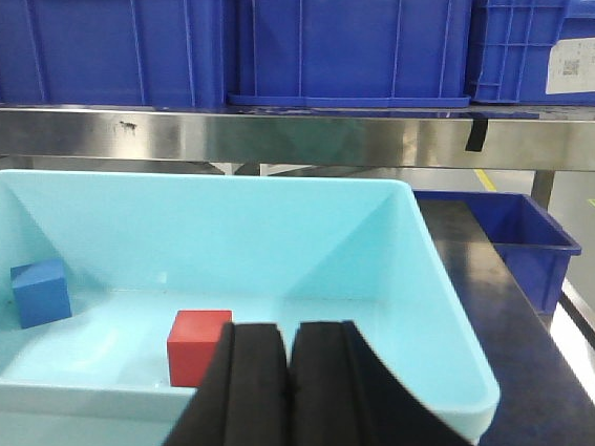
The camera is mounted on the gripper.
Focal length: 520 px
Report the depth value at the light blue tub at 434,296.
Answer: 25.7 centimetres
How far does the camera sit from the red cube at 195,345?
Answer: 29.9 centimetres
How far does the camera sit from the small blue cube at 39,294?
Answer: 37.0 centimetres
